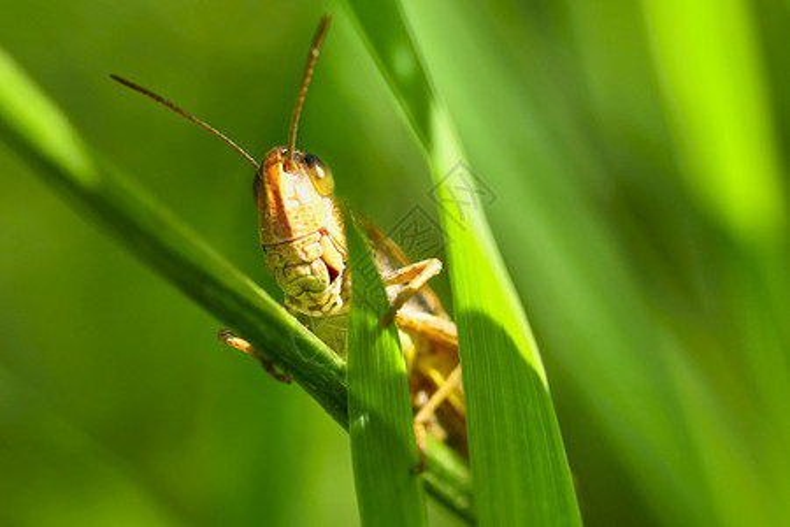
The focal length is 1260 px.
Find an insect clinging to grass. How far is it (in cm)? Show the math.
Position in the image: (329, 273)
Endpoints: (114, 76), (466, 448)
Apparent span = sqrt((466 - 114)^2 + (448 - 76)^2) = 512 px
Actual span: about 1.4 cm
Depth = focal length * actual span / apparent span = 1260 * 1.4 / 512 = 3.4 cm
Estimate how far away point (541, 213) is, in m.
0.04
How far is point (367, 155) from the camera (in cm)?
4.1
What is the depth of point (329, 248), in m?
0.04
